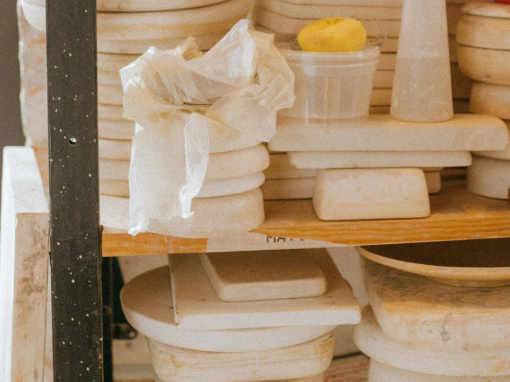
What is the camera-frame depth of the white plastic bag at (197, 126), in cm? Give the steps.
Edges: (187, 37), (187, 232)
True size parallel to the image plane ≈ 27.1 cm
Apparent size = 232 - 37 = 195 px
Focal length ≈ 1060 px
Distance = focal length * true size / apparent size = 1060 * 27.1 / 195 = 147.3 cm
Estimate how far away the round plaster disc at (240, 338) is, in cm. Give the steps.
Edges: (124, 284), (296, 345)
True size parallel to the image plane ≈ 27.9 cm
Apparent size = sqrt((296 - 124)^2 + (345 - 284)^2) = 182 px
Distance = focal length * true size / apparent size = 1060 * 27.9 / 182 = 162.5 cm
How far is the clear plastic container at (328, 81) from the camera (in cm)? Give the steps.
Edges: (277, 47), (378, 47)
True size parallel to the image plane ≈ 15.1 cm
Apparent size = 378 - 277 = 101 px
Distance = focal length * true size / apparent size = 1060 * 15.1 / 101 = 158.5 cm
